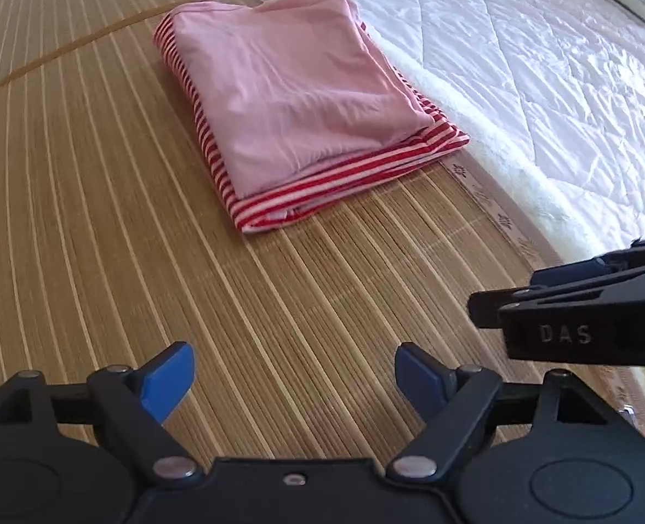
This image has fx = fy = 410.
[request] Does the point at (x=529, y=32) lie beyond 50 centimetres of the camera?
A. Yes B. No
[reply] A
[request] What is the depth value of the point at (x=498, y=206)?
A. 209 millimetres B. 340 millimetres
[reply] B
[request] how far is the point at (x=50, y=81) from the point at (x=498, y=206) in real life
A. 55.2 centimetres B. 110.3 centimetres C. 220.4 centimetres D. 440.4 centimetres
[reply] A
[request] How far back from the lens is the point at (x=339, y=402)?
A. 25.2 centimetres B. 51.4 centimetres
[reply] A
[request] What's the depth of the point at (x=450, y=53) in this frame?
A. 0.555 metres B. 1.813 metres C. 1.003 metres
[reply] C
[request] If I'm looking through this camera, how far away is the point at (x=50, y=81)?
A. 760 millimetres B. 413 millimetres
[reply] B
